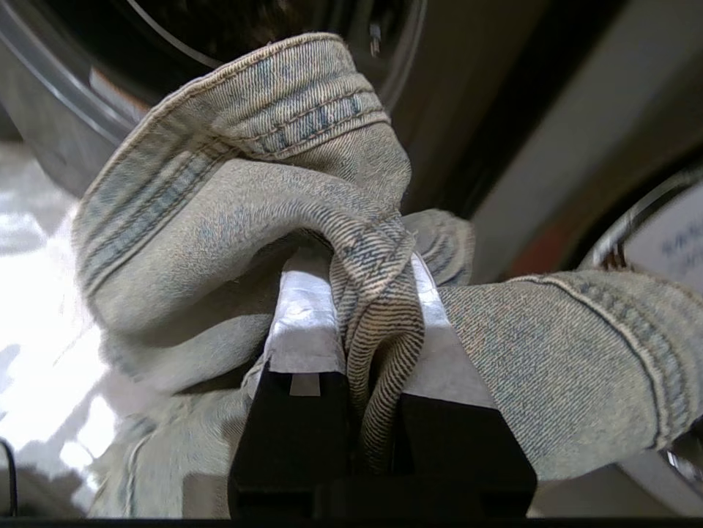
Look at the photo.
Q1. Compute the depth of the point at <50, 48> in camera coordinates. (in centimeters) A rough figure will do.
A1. around 55 cm

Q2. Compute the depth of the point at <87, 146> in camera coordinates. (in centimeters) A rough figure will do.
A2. around 64 cm

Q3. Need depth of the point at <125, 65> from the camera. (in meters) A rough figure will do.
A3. around 0.53 m

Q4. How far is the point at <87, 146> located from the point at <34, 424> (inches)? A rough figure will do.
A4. around 17 in

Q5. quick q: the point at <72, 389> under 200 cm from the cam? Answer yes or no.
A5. yes

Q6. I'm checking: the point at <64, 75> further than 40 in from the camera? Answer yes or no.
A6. no

